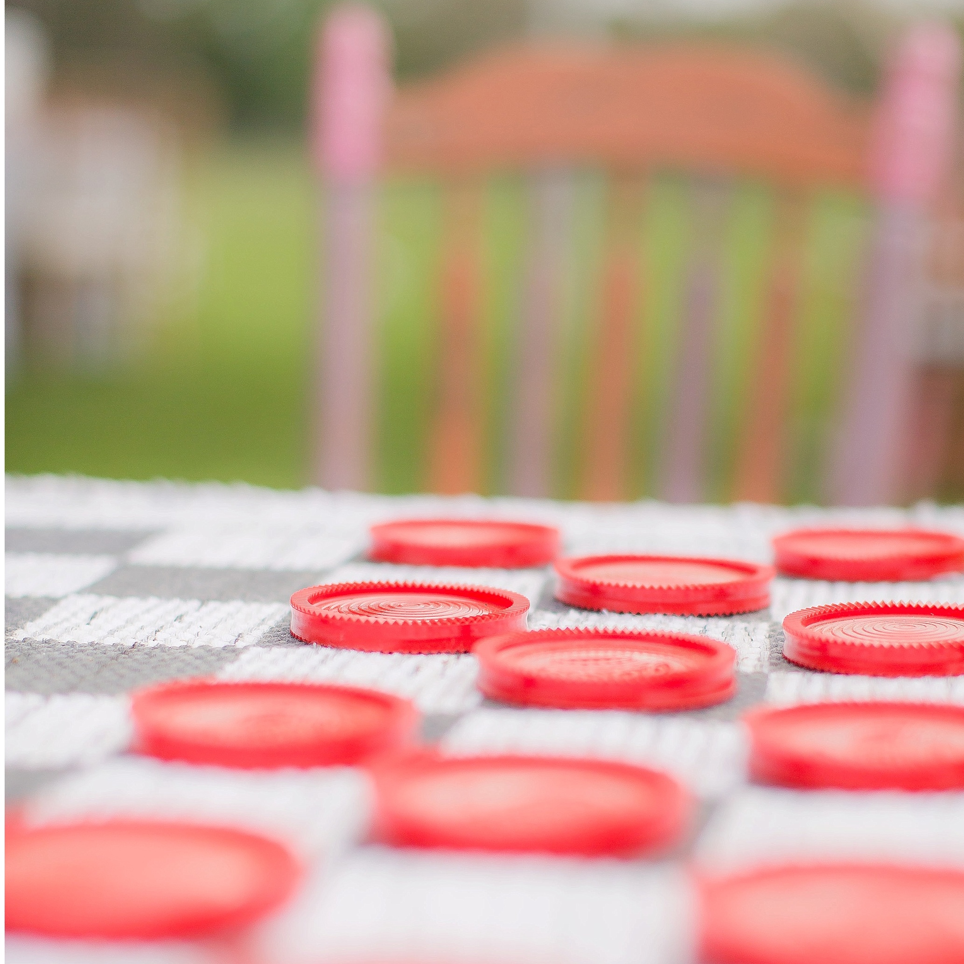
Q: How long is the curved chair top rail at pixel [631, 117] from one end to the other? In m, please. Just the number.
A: 0.32
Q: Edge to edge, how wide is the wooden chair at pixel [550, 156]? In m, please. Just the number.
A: 0.43
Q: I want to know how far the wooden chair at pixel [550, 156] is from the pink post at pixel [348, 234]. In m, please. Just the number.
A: 0.15
